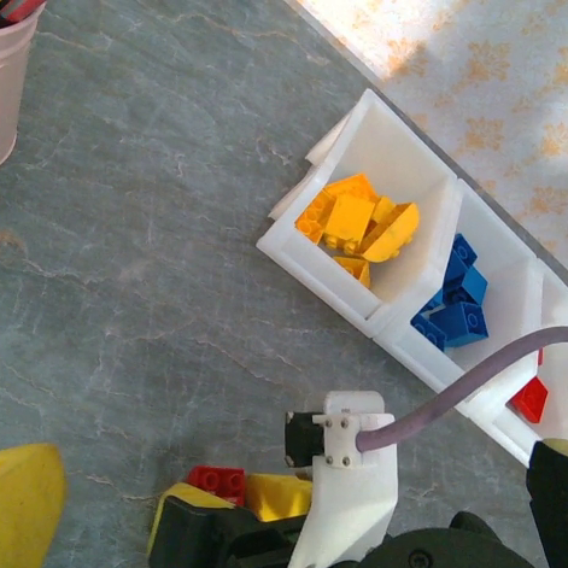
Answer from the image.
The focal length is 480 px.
Looking through the wrist camera, the vertical separation between the gripper's forward line and the red lego @ (224, 482) is 153 mm down.
To bring the tool in line with the red lego @ (224, 482), nudge it left.
Right now, the blue lego @ (460, 320) is 372 mm from the gripper tips.
Ignoring sideways offset, the red lego @ (224, 482) is ahead of the fingertips along the tool axis by 133 mm.
